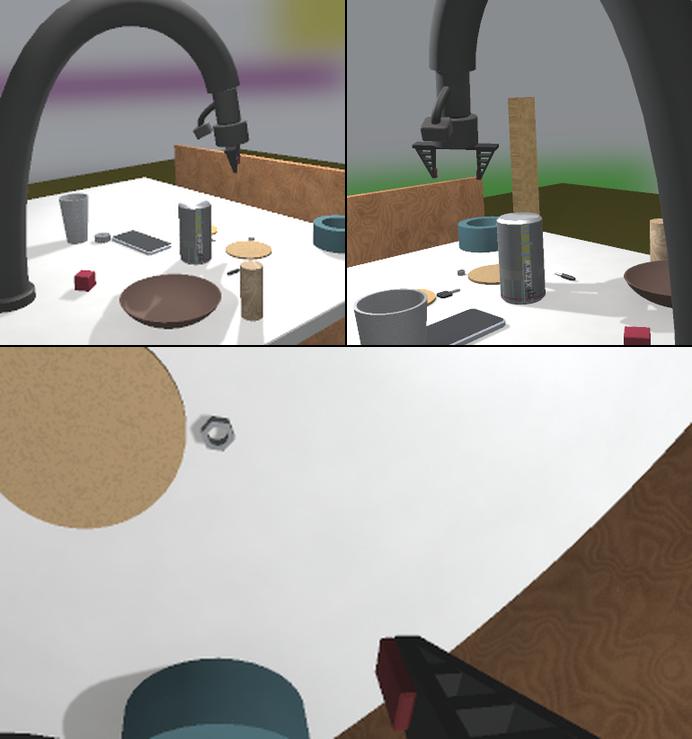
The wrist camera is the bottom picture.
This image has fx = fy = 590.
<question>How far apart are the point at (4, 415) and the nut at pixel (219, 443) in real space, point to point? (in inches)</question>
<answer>3.8 inches</answer>
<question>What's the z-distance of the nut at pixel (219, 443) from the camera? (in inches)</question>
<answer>9.7 inches</answer>
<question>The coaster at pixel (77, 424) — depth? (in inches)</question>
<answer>8.9 inches</answer>
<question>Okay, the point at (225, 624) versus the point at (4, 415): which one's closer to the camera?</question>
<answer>The point at (4, 415)</answer>
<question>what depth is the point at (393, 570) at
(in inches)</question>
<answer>12.2 inches</answer>
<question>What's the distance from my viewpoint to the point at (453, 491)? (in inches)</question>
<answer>11.5 inches</answer>
